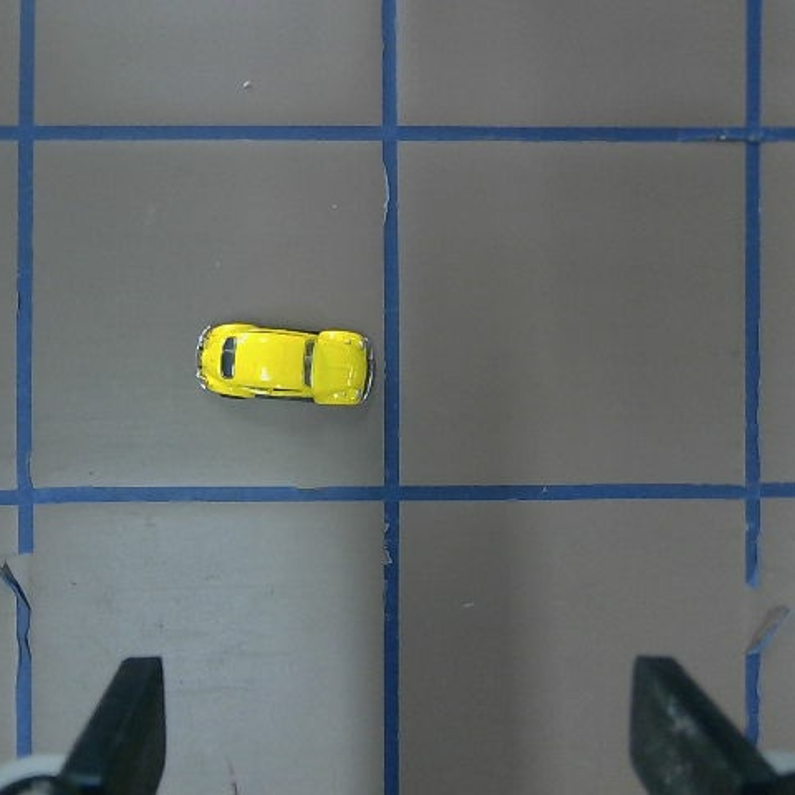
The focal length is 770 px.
The yellow beetle car seen at (245,360) is roughly 1.7 in across.
